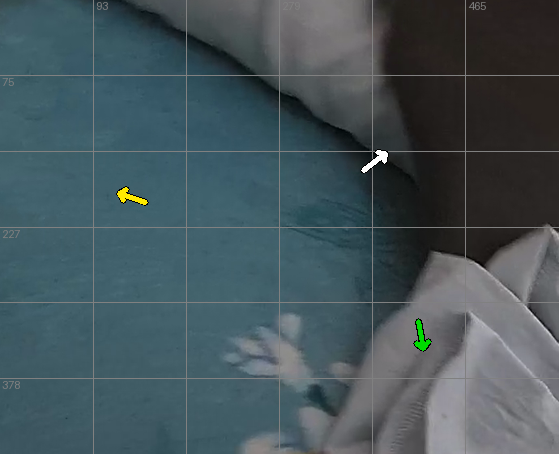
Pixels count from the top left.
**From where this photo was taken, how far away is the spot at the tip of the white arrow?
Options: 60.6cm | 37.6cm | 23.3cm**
23.3cm

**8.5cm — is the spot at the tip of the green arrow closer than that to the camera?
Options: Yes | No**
No

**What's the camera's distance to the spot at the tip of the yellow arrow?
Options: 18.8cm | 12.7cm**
18.8cm

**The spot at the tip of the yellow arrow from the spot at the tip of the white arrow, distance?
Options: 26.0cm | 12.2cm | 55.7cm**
12.2cm

